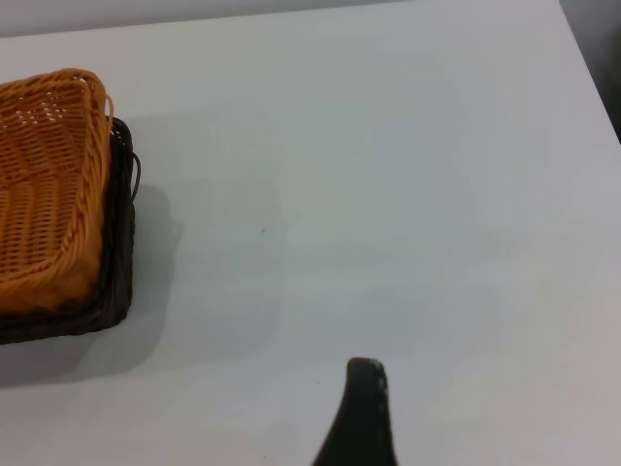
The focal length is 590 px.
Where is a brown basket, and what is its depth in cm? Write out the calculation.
Position in the image: (54, 130)
Endpoints: (55, 73), (55, 307)
Size in the image = 307 - 73 = 234 px
Actual size ≈ 19.3 cm
Depth = focal length · actual size / size in the image = 590 · 19.3 / 234 = 48.7 cm
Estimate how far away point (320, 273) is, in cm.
53.2
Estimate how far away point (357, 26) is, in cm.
72.0
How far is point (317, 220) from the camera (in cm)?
56.5
